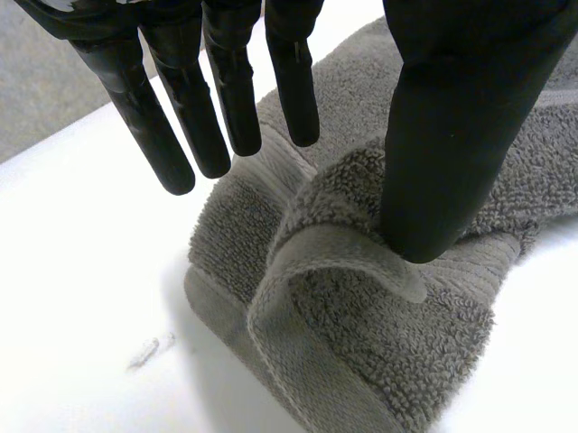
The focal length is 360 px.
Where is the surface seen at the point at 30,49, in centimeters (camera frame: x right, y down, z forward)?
(-39.7, -26.1, 53.7)

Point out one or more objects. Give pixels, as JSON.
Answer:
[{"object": "towel", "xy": [379, 343]}]

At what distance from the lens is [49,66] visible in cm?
55.8

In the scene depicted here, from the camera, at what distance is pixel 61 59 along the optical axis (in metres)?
0.562

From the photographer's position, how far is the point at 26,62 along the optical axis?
0.541m

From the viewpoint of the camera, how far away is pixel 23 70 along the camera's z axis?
1.779 feet

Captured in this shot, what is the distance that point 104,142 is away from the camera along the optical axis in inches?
20.39

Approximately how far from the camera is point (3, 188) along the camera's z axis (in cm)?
50.5

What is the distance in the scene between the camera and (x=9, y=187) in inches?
19.90

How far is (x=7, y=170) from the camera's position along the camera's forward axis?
54.6cm

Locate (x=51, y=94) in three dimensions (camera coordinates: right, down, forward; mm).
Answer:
(-389, -205, 574)
